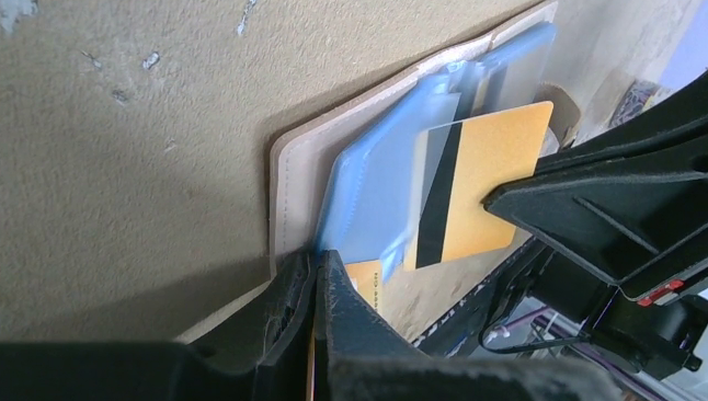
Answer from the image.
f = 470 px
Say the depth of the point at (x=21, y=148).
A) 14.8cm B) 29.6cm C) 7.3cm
C)
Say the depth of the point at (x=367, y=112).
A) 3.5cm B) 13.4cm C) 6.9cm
B)
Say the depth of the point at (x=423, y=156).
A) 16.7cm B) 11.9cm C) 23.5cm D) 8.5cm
A)
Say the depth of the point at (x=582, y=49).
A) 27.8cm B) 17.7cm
A)
